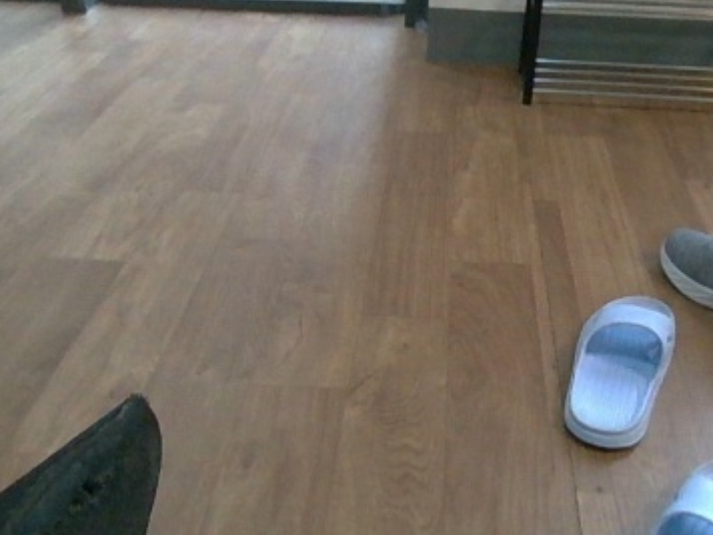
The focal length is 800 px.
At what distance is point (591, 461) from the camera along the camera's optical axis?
73.5cm

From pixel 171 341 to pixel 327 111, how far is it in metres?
0.69

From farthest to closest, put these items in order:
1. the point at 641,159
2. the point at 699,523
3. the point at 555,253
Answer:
the point at 641,159
the point at 555,253
the point at 699,523

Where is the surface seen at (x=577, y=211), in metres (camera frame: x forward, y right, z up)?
(1.128, 0.317, 0.081)

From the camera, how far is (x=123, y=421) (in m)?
0.09

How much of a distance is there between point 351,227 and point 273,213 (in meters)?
0.12

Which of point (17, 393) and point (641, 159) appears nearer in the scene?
point (17, 393)

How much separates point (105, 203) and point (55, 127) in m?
0.32

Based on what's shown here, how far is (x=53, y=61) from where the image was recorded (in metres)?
1.70

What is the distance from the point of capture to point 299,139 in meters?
1.35

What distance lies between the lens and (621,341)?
2.702 ft

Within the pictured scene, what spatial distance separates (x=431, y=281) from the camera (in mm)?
979

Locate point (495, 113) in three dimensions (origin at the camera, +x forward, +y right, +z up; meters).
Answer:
(1.439, 0.254, 0.281)

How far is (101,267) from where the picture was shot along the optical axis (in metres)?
1.02

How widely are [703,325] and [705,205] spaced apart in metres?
0.31

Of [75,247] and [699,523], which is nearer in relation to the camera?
[699,523]

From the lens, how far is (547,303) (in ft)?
3.08

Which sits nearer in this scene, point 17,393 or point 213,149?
point 17,393

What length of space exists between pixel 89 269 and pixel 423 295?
423 millimetres

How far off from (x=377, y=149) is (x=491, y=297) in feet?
1.46

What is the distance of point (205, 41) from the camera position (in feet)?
5.97

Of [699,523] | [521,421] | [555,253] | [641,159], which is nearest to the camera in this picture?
[699,523]

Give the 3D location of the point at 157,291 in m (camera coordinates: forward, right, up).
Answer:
(0.977, -0.238, -0.028)
